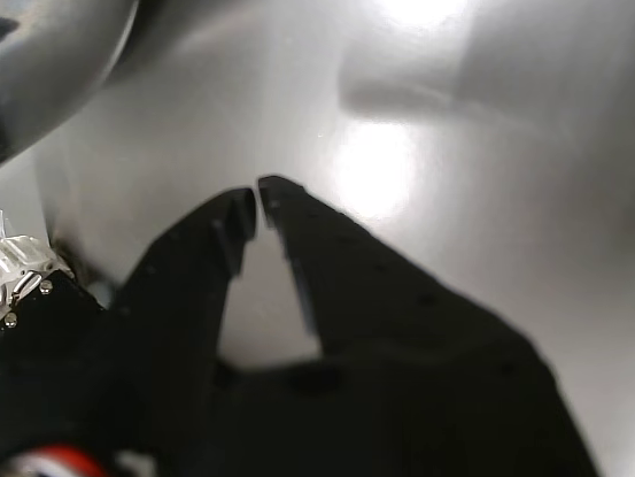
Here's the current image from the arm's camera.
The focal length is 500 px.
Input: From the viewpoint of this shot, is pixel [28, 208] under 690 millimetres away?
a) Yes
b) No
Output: a
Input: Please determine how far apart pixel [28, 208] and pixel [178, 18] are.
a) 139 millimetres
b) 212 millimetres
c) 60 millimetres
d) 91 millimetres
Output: b
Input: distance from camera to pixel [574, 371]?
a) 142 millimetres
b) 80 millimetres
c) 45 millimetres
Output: a
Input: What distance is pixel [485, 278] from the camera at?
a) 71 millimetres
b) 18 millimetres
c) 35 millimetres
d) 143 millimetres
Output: d
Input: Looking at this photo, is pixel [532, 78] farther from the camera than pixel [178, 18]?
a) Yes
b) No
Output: b
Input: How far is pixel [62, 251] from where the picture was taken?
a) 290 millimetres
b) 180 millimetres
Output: a
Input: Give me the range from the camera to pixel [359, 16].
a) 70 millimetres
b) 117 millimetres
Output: b
